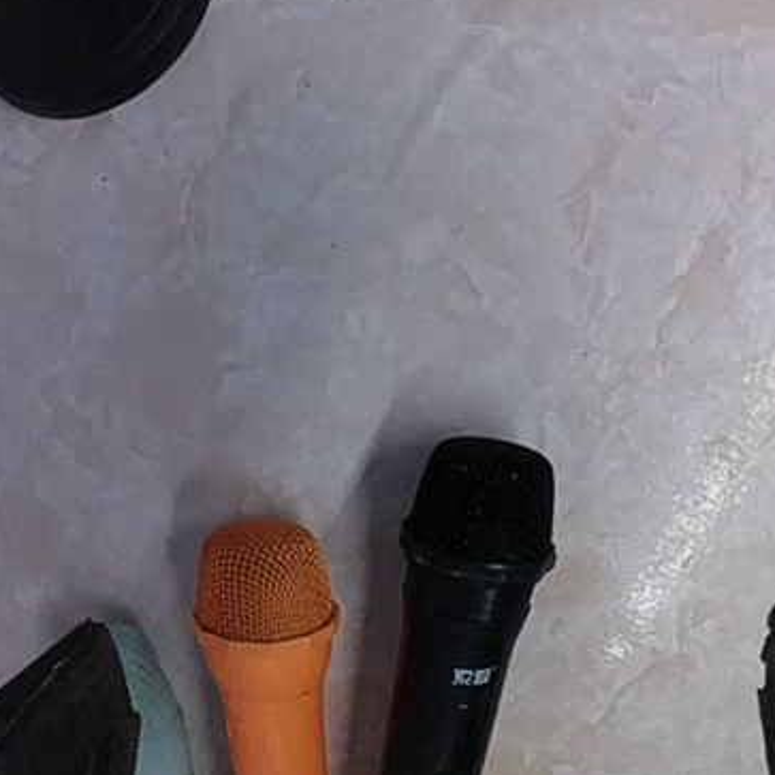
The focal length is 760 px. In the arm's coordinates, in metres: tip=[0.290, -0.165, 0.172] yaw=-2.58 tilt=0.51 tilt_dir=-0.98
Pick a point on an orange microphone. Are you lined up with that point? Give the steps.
Orange microphone: pixel (265, 613)
Spot straight below the gripper: (451, 487)
Gap right in the picture: about -0.057 m
Gap up in the picture: about -0.040 m
Picture right, in the arm's axes = (cos(yaw), sin(yaw)) = (cos(-2.58), sin(-2.58)) = (-0.846, -0.533)
Picture up, in the arm's axes = (-sin(yaw), cos(yaw)) = (0.533, -0.846)
Move = gap right * picture right + gap up * picture up = -0.057 * (-0.846, -0.533) + (-0.040) * (0.533, -0.846) = (0.027, 0.064) m
Goal = tip + move = (0.290, -0.165) + (0.027, 0.064) = (0.317, -0.101) m
Distance to move = sqrt(0.027^2 + 0.064^2) = 0.069 m
Lined up (within 0.02 m)? 0.069 >= 0.02, so no
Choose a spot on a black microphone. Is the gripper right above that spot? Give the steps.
Black microphone: pixel (479, 526)
Spot straight below the gripper: (451, 487)
Gap right in the picture: about 0.008 m
Gap up in the picture: about -0.012 m
Picture right, in the arm's axes = (cos(yaw), sin(yaw)) = (cos(-2.58), sin(-2.58)) = (-0.846, -0.533)
Picture up, in the arm's axes = (-sin(yaw), cos(yaw)) = (0.533, -0.846)
Move = gap right * picture right + gap up * picture up = 0.008 * (-0.846, -0.533) + (-0.012) * (0.533, -0.846) = (-0.013, 0.006) m
Goal = tip + move = (0.290, -0.165) + (-0.013, 0.006) = (0.277, -0.159) m
Distance to move = sqrt((-0.013)^2 + 0.006^2) = 0.014 m
Lined up (within 0.02 m)? 0.014 < 0.02, so yes
